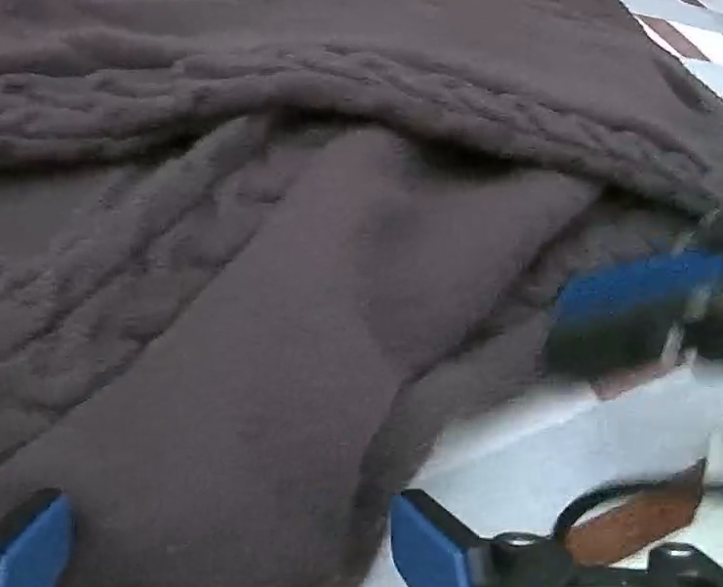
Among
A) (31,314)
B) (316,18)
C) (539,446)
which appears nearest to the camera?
(31,314)

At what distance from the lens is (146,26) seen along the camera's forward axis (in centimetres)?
33.2

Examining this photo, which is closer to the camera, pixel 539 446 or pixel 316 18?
pixel 539 446

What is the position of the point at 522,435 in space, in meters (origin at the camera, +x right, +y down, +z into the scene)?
(0.059, 0.050, 0.256)

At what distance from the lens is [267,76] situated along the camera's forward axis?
29.7 cm

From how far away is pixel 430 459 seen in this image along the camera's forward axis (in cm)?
23.7

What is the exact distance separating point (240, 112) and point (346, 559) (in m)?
0.18

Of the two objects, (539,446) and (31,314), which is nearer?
(31,314)

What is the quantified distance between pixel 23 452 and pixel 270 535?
0.227 ft

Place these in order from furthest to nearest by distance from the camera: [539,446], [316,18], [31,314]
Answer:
[316,18], [539,446], [31,314]

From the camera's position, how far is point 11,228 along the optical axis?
0.23m

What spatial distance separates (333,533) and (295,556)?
0.01 m

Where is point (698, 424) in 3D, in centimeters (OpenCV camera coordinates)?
(15.2, 5.4, 29.6)

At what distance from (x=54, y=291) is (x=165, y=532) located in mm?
88

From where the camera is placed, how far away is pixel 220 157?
26.9 centimetres

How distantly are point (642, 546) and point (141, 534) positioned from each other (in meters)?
0.18

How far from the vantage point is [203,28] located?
1.121 ft

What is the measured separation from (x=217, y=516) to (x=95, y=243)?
0.10 meters

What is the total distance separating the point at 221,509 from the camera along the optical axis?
6.99 inches

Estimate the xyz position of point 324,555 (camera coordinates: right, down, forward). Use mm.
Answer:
(-8, 69, 184)

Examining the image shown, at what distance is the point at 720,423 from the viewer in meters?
0.30

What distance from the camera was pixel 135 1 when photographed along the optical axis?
1.113 ft

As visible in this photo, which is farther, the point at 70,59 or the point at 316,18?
the point at 316,18
